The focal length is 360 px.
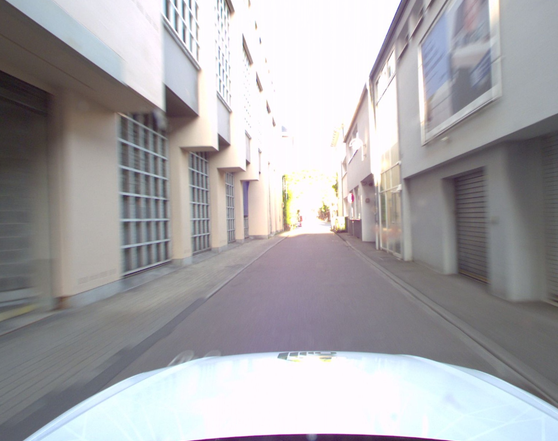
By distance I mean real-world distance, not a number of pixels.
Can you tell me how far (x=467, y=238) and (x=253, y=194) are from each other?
18272mm

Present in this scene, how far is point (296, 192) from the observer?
40.5 meters

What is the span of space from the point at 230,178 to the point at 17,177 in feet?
46.6

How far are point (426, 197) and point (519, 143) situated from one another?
395 cm

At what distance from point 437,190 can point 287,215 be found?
1246 inches

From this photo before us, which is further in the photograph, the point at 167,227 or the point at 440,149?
the point at 167,227

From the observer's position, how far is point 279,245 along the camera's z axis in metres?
19.9

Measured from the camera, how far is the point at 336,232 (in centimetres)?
3279

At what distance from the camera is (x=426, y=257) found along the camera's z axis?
981 centimetres

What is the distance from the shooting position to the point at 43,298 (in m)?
6.15

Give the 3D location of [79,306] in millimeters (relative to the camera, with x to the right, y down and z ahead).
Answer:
(-3307, 1421, 6295)

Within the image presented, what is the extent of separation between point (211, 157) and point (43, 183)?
9844 mm

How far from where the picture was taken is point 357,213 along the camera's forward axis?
23.6 metres

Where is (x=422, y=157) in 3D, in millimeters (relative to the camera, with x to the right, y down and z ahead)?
(3786, -1627, 9159)

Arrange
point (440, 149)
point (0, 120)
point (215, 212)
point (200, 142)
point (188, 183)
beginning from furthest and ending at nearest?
1. point (215, 212)
2. point (188, 183)
3. point (200, 142)
4. point (440, 149)
5. point (0, 120)

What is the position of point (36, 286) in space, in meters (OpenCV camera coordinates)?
(-3.90, 1.05, 6.14)

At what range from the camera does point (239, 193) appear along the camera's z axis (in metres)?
20.8

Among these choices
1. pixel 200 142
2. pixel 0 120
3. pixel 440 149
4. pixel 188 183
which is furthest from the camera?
pixel 188 183

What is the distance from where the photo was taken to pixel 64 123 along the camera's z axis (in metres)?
6.09

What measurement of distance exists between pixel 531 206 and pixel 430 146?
3337mm

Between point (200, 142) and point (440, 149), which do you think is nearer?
point (440, 149)

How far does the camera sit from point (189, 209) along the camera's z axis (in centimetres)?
1196
